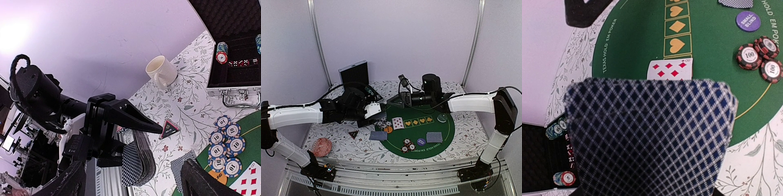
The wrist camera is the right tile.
The depth of the purple button seen at (747,20) is 21.4 centimeters.
The depth of the spot at pixel (650,77) is 28.5 centimeters.
The depth of the spot at pixel (738,4) is 22.7 centimeters.
The depth of the spot at pixel (531,28) is 36.6 centimeters.
The depth of the spot at pixel (580,42) is 45.5 centimeters.
The depth of the spot at pixel (528,53) is 38.5 centimeters.
In this image, the depth of the spot at pixel (744,60) is roughly 19.8 centimeters.
The photo places the spot at pixel (766,33) at a depth of 19.8 centimeters.
